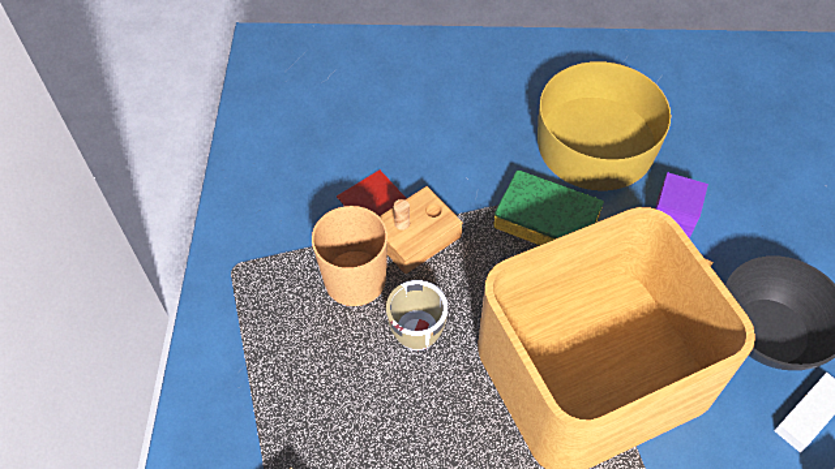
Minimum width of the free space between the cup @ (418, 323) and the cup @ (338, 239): 0.025 meters
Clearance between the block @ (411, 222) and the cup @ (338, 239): 0.010 meters
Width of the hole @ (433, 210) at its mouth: 0.016 meters
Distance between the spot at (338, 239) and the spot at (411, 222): 0.073 meters
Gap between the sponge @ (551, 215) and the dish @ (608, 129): 0.024 meters
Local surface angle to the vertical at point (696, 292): 0°
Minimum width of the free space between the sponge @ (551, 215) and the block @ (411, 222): 0.034 meters
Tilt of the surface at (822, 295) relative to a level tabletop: 68°
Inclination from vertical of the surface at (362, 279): 3°
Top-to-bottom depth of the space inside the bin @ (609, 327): 0.105 meters
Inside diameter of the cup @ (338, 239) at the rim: 0.064 meters
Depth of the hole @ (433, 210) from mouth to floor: 0.007 meters
